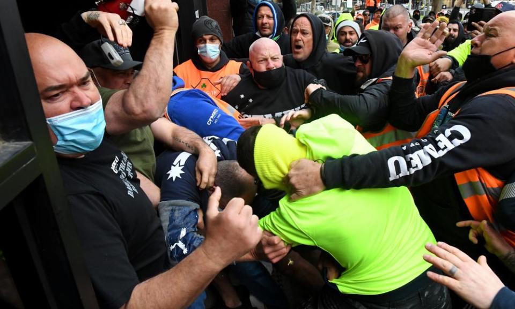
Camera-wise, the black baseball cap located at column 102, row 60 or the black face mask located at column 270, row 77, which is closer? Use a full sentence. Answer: Weighing the black baseball cap located at column 102, row 60 against the black face mask located at column 270, row 77 for camera distance, the nearer is the black baseball cap.
